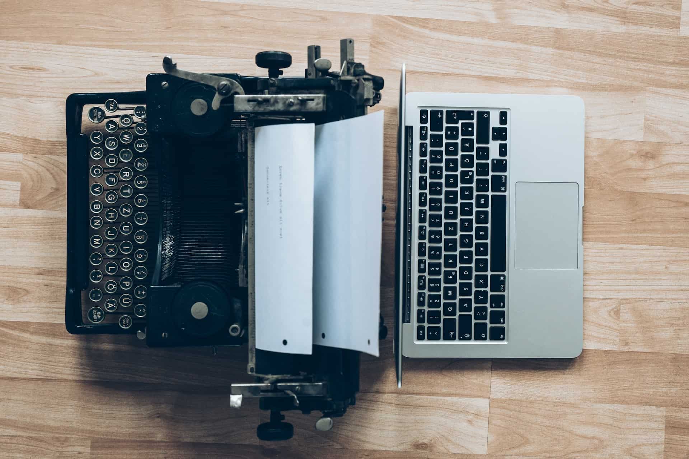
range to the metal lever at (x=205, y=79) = 66.2 centimetres
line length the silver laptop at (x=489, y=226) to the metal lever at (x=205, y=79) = 35.6 centimetres
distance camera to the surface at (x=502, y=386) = 81.8 centimetres
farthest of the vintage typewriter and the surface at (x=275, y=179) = The vintage typewriter
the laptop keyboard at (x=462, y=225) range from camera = 78.3 centimetres
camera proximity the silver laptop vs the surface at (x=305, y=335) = The surface at (x=305, y=335)
